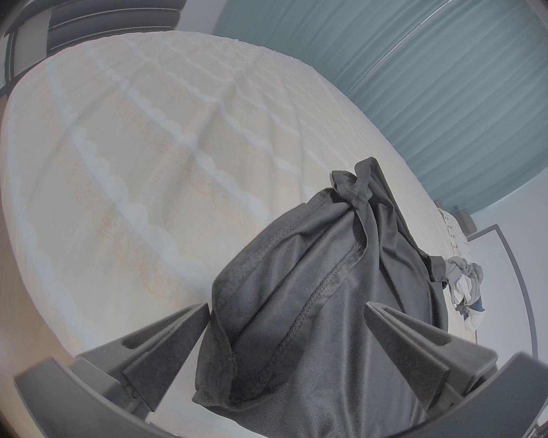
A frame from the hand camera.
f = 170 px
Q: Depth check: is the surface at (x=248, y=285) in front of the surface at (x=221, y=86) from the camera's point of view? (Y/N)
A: Y
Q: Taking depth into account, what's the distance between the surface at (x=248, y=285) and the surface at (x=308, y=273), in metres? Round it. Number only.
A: 0.05
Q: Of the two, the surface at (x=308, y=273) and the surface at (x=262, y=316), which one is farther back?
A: surface at (x=308, y=273)
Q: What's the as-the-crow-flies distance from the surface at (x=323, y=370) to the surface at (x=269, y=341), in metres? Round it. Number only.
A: 0.06
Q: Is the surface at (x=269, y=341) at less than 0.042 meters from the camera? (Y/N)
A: N
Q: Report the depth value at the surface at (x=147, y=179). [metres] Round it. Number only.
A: 0.11
